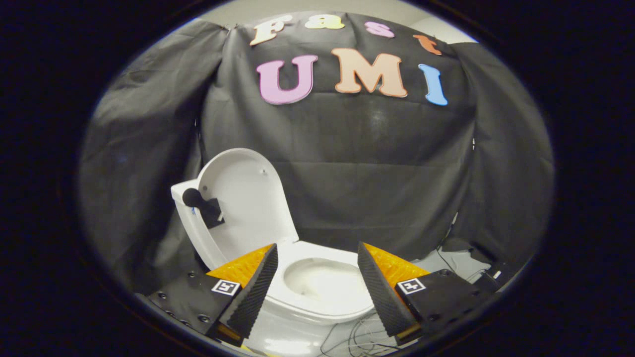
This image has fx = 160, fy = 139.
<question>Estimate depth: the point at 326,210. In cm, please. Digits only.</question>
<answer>79.5</answer>
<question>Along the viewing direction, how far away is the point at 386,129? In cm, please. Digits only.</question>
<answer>66.9</answer>
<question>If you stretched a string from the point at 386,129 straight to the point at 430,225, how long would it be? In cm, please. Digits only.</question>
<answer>67.6</answer>
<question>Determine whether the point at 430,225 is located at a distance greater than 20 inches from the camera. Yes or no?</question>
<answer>Yes</answer>
